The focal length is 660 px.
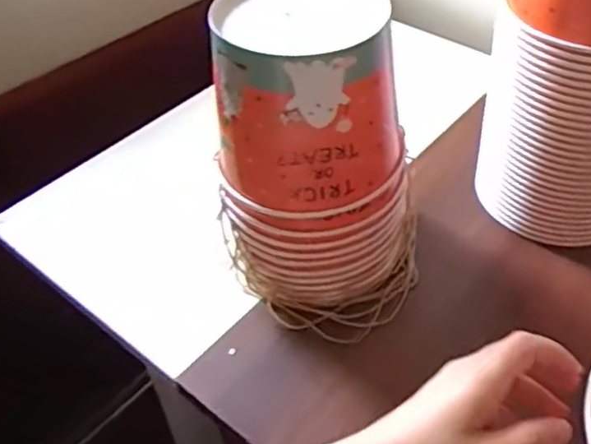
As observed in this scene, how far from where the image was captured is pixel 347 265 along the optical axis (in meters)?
0.562

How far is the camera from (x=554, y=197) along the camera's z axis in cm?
58.2

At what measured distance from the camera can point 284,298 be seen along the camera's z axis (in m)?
0.577

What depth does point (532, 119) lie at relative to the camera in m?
0.538

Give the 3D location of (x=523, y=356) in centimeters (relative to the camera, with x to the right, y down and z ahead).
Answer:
(12.6, 7.4, 36.0)

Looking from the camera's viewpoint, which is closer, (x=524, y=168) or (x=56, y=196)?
(x=524, y=168)

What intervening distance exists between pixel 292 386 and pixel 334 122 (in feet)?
0.695

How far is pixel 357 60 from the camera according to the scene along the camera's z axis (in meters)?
0.438

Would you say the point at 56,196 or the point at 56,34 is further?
the point at 56,34

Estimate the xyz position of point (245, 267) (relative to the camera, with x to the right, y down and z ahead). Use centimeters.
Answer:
(-4.1, 3.8, 58.2)

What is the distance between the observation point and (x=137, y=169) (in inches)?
30.59

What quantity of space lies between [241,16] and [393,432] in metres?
0.307

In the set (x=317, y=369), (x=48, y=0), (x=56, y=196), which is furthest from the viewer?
(x=48, y=0)

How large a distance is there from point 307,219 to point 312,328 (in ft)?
0.335

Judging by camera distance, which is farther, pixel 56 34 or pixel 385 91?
pixel 56 34

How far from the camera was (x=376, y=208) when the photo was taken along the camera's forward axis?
0.533 m

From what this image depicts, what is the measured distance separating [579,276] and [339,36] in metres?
0.326

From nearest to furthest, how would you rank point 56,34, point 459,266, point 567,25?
point 567,25, point 459,266, point 56,34

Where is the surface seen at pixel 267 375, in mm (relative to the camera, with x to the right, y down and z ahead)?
(-20, 119, 540)

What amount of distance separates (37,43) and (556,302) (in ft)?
2.761

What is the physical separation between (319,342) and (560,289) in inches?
9.19

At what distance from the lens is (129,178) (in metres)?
0.774

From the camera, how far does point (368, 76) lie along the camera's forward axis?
45.2cm
